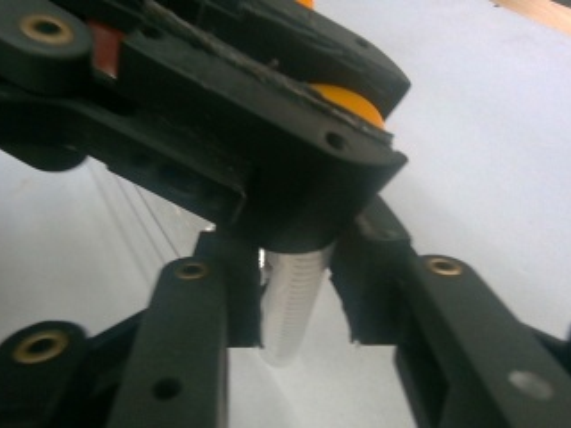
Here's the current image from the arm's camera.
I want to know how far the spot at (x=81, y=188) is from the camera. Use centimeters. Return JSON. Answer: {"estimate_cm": 23.9}
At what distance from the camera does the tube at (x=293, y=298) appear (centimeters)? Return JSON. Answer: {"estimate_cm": 10.1}
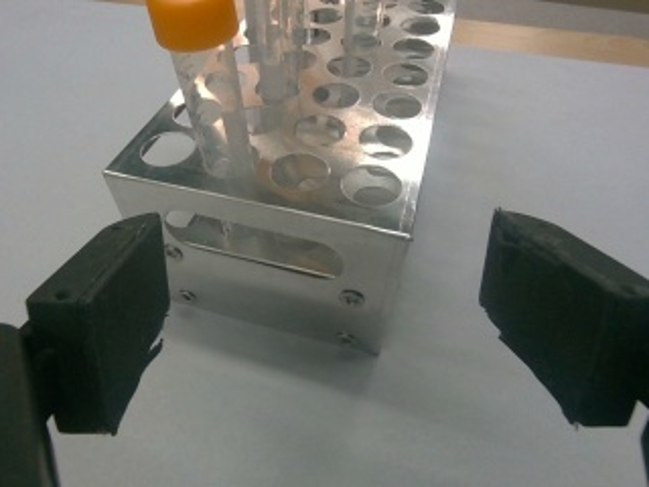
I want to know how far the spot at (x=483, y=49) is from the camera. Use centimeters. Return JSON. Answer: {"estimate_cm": 36.0}
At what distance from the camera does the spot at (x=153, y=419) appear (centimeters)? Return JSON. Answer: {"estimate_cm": 15.9}
